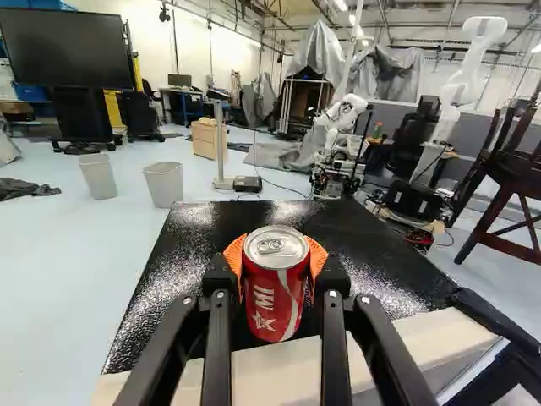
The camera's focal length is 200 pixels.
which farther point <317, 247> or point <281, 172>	Point <281, 172>
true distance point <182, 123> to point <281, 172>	4.68 meters
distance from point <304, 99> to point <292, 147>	1.36 meters
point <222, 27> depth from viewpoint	5.74 meters
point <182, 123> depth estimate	6.23 meters
